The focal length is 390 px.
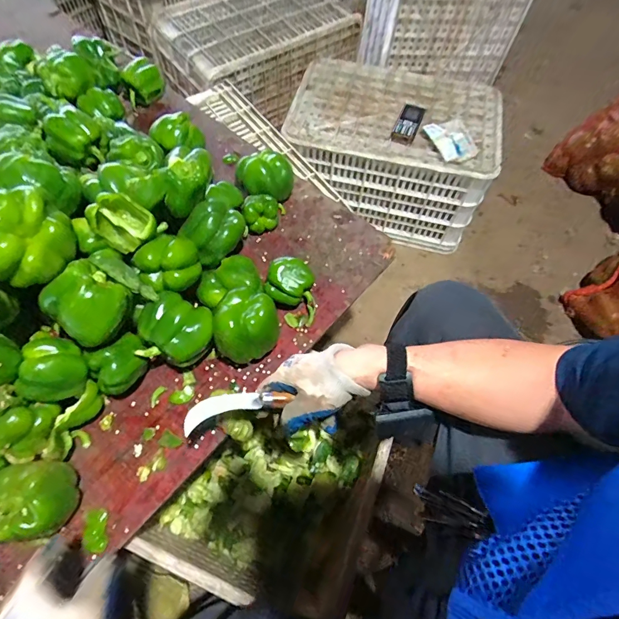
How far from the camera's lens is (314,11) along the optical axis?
103.4 cm

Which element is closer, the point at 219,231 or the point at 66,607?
the point at 66,607

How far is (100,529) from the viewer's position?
0.458 m

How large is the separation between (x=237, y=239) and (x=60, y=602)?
442mm

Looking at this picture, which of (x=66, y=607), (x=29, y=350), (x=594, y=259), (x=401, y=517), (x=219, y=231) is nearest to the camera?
(x=66, y=607)

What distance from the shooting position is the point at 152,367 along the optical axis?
0.560 m

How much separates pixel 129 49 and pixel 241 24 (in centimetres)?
57.1

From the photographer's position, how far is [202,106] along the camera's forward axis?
847 mm

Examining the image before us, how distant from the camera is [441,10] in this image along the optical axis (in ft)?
3.034

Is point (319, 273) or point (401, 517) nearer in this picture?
point (319, 273)

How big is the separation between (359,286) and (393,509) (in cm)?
49.3

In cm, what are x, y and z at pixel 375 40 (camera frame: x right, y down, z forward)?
(19.3, -78.5, 112.5)

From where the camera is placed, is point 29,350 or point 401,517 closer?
point 29,350

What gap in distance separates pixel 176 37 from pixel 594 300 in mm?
1206

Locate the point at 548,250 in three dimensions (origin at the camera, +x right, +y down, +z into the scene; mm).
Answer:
(676, -168, 1088)

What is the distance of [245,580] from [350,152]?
0.842 meters

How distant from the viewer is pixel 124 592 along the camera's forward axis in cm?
70.2

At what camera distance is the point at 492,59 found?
99.4 cm

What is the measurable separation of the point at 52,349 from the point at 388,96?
0.922 metres

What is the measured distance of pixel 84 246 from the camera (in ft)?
1.659

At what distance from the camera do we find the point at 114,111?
0.718 meters

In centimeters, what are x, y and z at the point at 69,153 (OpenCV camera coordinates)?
(-37.8, -24.6, 60.8)

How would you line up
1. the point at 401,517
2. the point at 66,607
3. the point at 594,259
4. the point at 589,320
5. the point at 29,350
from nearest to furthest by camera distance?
the point at 66,607 < the point at 29,350 < the point at 401,517 < the point at 589,320 < the point at 594,259
